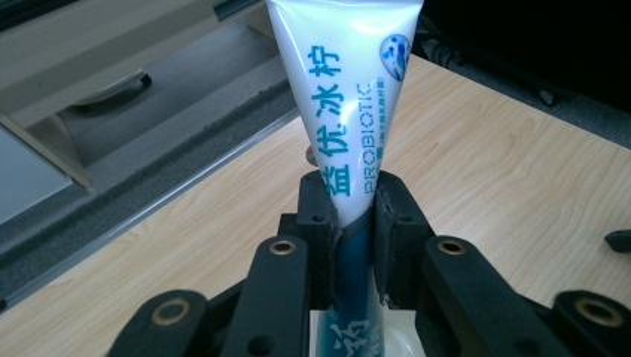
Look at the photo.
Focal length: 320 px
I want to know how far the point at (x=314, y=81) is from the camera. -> 7.7 cm.
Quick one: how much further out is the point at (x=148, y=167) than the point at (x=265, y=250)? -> 126.9 cm.
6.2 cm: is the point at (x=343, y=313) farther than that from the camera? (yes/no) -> Yes.
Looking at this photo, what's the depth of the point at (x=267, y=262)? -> 6.6 cm.
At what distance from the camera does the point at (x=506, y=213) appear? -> 34.5 cm.
